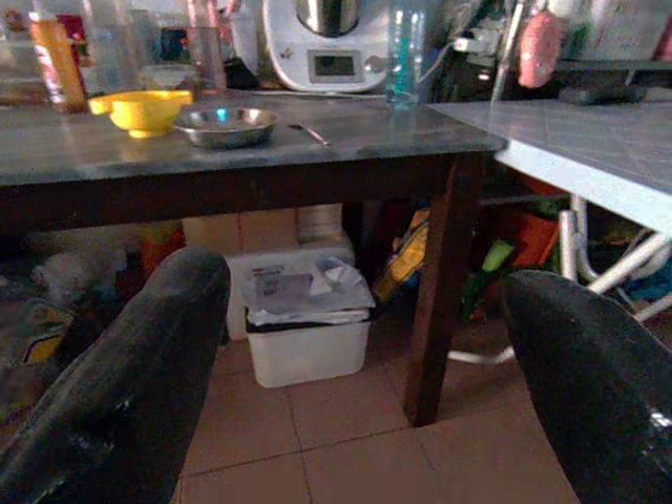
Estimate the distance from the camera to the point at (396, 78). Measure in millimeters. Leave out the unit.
829

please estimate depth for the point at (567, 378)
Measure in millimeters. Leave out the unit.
75

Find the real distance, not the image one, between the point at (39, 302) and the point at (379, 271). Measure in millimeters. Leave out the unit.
875

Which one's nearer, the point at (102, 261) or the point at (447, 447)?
point at (447, 447)

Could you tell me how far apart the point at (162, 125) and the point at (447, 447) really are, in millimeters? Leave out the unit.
904

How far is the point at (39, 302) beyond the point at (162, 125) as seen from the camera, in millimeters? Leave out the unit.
401

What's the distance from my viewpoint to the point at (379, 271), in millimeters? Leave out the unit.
1227

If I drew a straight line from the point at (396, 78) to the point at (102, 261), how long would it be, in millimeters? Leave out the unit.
929

